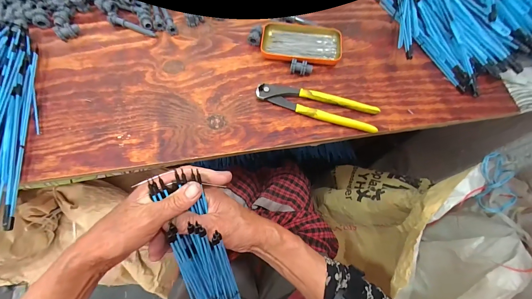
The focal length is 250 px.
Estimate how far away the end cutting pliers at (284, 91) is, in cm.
41.0
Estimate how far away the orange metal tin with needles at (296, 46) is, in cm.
45.7
